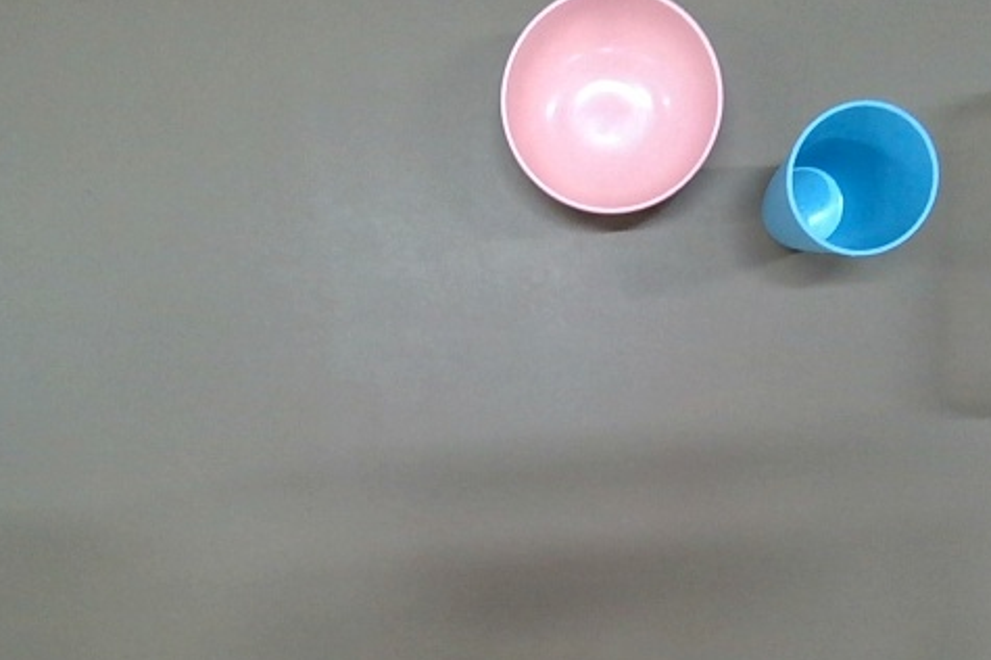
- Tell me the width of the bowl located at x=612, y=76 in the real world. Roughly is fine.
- 0.14 m.
